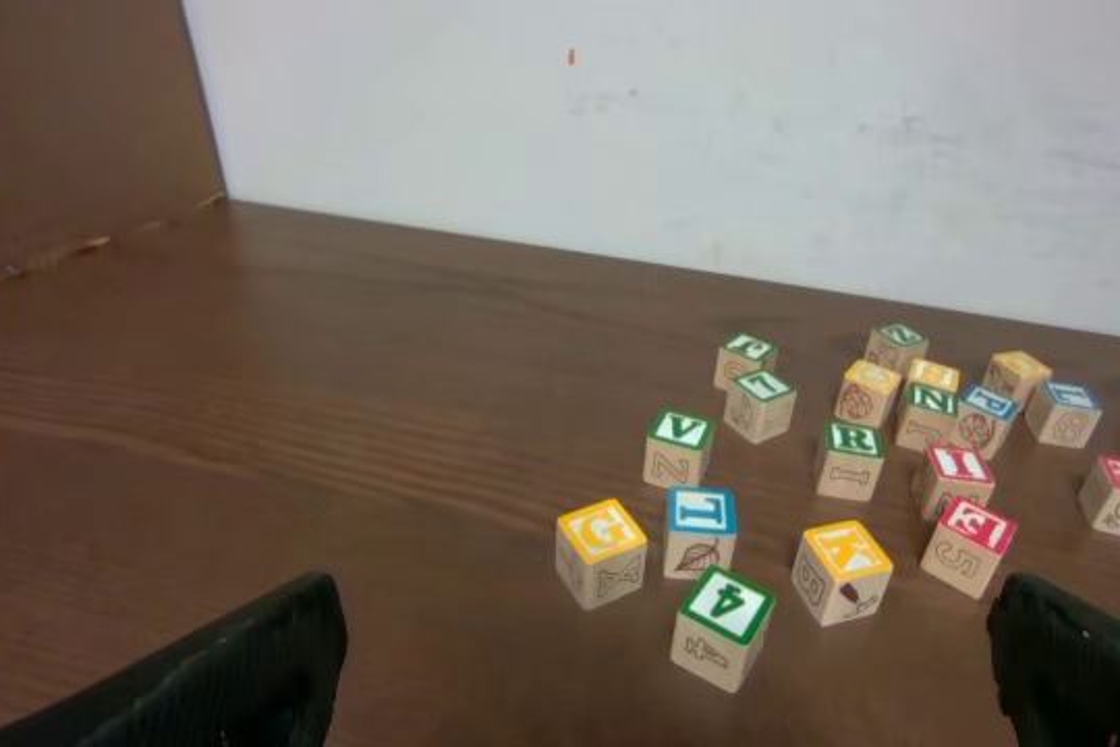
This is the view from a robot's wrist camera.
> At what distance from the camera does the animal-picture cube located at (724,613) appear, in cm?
Around 26.0 cm.
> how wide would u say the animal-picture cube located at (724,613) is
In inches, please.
Around 1.3 in, I'd say.
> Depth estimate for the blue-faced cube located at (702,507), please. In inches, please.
Around 12.1 in.
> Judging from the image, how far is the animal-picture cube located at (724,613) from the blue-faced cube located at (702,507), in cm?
roughly 5.8 cm
